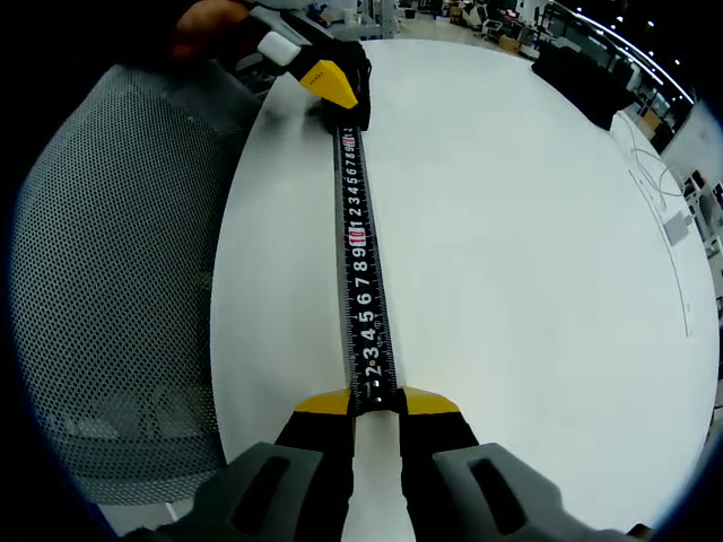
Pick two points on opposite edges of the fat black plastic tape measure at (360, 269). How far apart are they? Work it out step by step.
Physical span ~ 2.3 cm
Opposite edges: (340, 271), (379, 268)
Span in pixels = sqrt((379 - 340)**2 + (271 - 268)**2) = 39 px
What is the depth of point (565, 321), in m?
0.130
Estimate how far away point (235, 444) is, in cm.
11.4
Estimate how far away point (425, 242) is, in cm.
15.5
